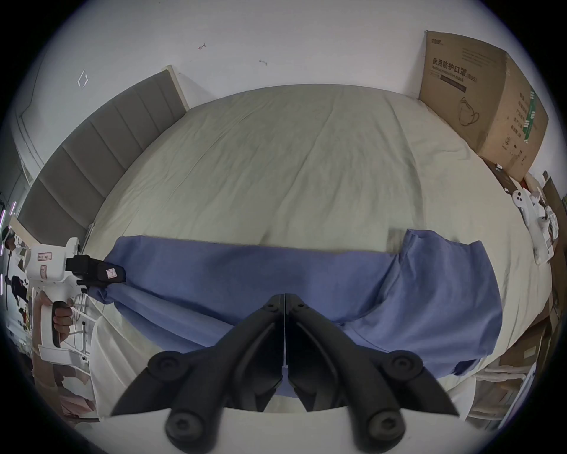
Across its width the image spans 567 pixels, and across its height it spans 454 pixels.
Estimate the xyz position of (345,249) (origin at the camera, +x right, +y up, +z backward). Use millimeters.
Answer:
(79, -28, -202)

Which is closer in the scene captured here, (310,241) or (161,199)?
(310,241)

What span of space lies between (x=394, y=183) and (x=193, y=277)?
351mm

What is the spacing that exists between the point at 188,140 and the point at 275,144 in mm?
354

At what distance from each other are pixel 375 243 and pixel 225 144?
1.340ft

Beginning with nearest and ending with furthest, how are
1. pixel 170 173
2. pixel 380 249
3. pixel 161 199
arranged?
pixel 380 249 < pixel 161 199 < pixel 170 173

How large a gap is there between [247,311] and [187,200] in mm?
244

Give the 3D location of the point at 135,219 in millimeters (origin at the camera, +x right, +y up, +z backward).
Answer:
(-356, 19, -301)

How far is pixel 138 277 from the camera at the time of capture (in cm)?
21.4

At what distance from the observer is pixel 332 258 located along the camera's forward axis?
0.627ft

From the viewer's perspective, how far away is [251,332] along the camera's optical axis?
0.210 feet

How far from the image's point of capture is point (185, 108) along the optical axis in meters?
0.82

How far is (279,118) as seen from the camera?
0.43 meters

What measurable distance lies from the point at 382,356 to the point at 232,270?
0.617ft

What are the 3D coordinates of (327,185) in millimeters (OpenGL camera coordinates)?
(71, 67, -261)

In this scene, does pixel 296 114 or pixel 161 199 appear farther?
pixel 296 114

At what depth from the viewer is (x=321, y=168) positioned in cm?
28.5

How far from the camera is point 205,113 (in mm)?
632

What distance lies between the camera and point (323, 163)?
11.44 inches

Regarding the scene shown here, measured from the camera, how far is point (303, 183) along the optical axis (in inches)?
10.63

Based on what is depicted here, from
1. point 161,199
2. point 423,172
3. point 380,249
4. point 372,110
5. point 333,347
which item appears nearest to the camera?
point 333,347

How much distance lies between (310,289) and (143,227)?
1.170 feet

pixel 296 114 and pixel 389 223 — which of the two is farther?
pixel 296 114
